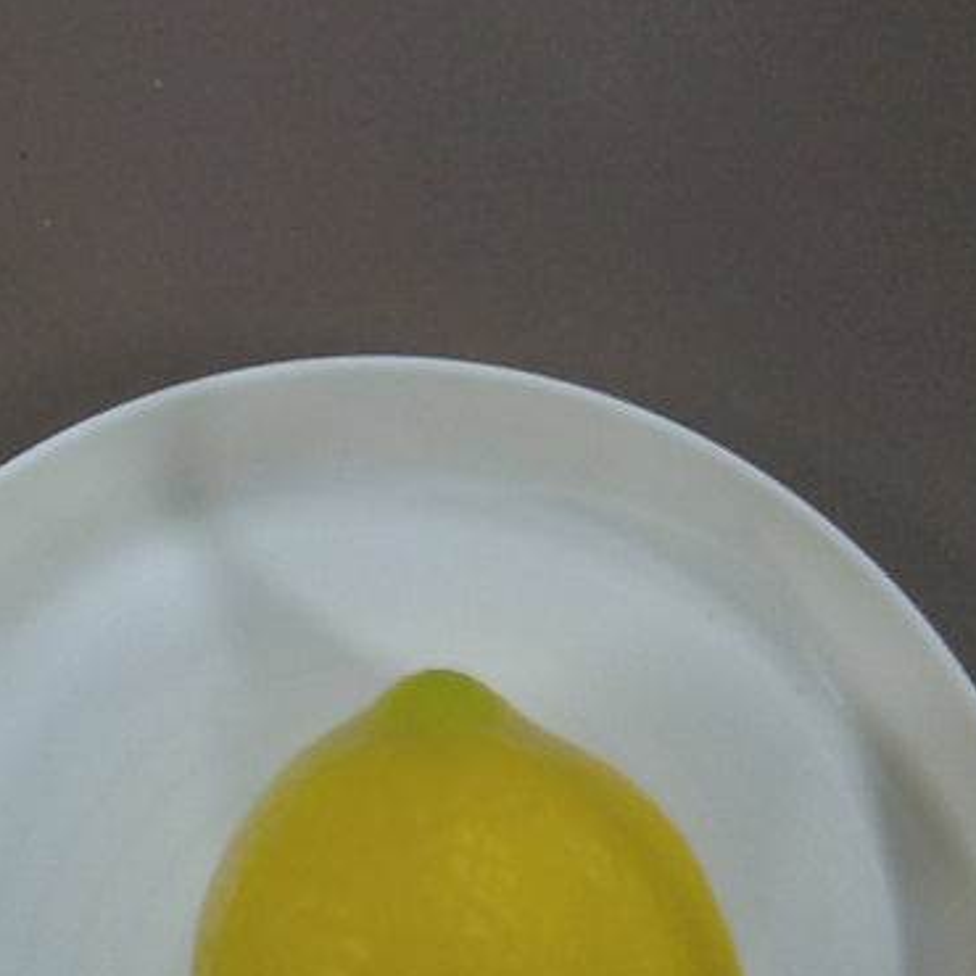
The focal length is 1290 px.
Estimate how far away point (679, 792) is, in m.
0.174
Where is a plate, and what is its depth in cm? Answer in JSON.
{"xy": [61, 642], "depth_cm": 17.6}
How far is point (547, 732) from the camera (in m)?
0.168
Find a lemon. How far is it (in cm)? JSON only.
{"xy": [468, 929], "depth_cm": 12.8}
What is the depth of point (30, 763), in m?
0.176
